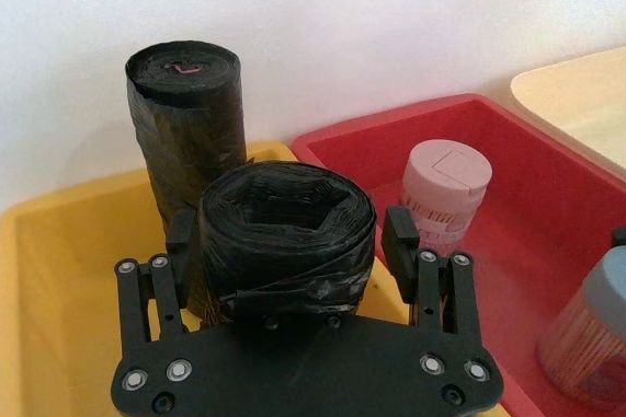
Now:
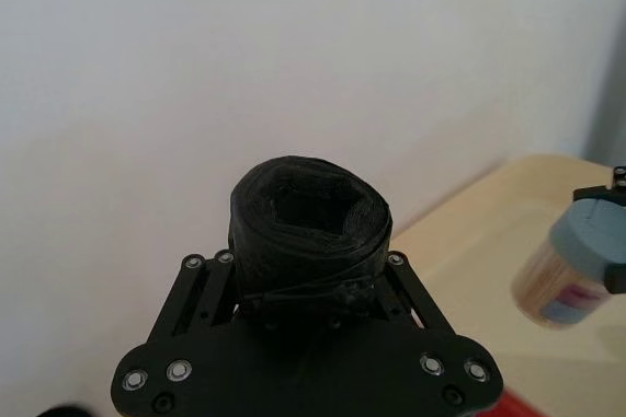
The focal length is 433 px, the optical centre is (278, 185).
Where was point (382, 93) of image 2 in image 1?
out of view
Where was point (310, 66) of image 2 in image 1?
out of view
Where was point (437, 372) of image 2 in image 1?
on the gripper
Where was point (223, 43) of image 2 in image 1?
out of view
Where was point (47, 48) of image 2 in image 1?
out of view
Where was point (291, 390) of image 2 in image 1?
on the gripper
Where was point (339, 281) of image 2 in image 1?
on the gripper
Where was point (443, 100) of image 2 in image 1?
out of view
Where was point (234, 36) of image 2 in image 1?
out of view
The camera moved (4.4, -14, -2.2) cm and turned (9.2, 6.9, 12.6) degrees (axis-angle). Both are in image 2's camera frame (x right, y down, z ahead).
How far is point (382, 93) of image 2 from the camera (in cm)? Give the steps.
In image 1: out of view, so can't triangulate
Estimated depth ≈ 39.7 cm
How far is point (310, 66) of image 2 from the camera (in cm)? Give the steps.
In image 1: out of view, so can't triangulate
Estimated depth ≈ 32.8 cm
